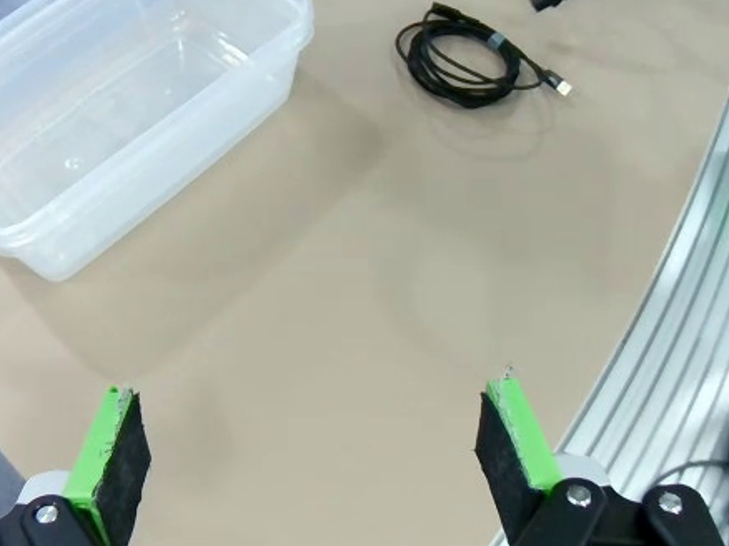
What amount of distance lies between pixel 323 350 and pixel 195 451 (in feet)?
0.411

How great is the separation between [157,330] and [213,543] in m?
0.170

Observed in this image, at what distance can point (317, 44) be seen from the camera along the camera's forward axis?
602 mm

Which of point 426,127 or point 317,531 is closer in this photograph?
point 317,531

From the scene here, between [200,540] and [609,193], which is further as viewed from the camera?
[609,193]

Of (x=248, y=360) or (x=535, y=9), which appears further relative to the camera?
(x=535, y=9)

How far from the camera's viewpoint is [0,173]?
1.580 ft

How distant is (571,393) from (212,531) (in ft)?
0.994

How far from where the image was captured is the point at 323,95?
57.2cm

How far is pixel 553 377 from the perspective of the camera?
0.482 m

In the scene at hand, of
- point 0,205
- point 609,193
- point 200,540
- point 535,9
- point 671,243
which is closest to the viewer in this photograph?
point 200,540

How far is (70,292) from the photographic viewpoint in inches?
17.91

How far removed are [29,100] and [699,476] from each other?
2.715ft

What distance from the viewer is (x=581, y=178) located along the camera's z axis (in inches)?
22.44

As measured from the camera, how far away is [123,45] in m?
0.547

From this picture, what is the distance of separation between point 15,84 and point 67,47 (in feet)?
0.205

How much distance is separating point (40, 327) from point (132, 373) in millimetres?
90

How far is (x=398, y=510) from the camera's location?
423mm

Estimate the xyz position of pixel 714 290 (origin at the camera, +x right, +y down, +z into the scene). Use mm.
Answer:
(469, 28, 715)

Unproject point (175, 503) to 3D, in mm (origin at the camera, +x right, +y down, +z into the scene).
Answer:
(-134, 169, 401)

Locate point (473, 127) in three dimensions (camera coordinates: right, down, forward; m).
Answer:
(0.109, -0.142, 0.578)

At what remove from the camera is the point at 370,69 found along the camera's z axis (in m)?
0.594

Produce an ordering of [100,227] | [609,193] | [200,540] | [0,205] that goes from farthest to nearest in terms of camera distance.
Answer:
[609,193] > [0,205] > [100,227] > [200,540]
